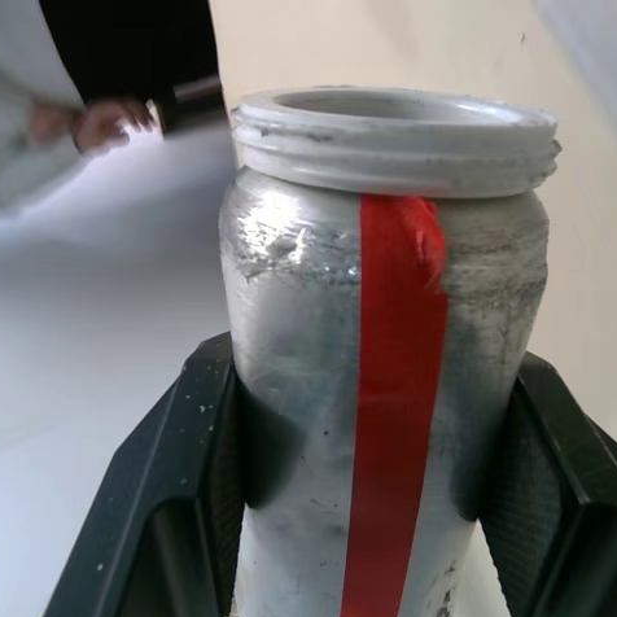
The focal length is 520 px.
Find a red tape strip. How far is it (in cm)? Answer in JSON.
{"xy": [402, 239], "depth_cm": 5.6}
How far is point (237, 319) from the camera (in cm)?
6.8
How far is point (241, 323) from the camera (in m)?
0.067
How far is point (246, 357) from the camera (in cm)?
6.8
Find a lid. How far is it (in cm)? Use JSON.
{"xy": [381, 141], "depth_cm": 5.5}
